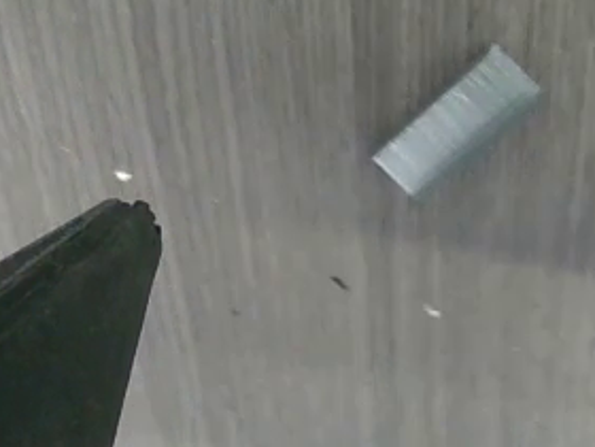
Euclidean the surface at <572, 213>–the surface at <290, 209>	2 inches.
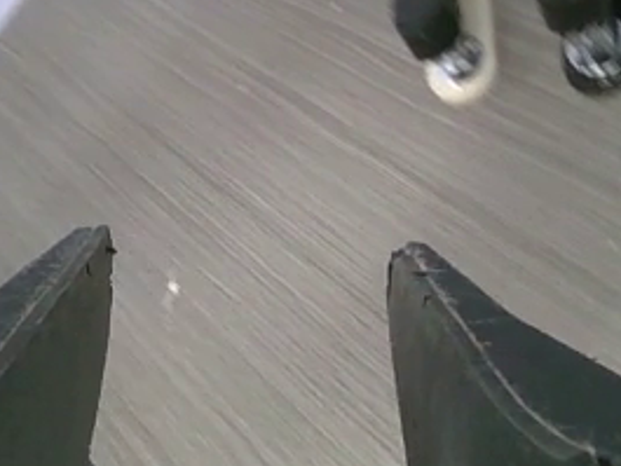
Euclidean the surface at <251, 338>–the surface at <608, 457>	17 inches.
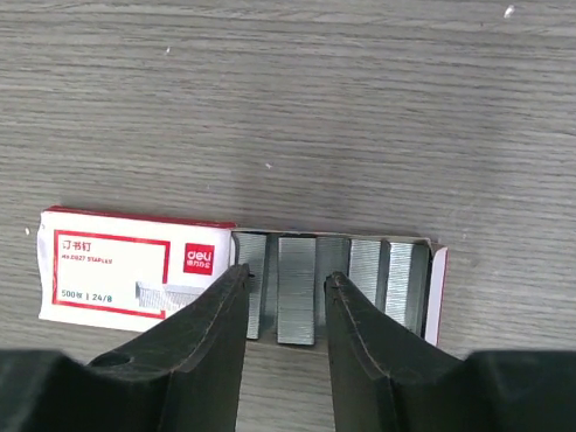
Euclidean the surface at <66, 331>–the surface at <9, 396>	6 inches.
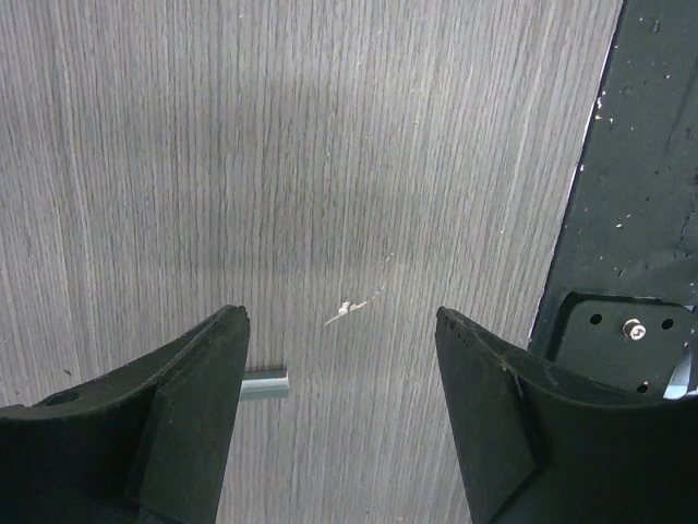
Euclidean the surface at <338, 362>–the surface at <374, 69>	6 inches.
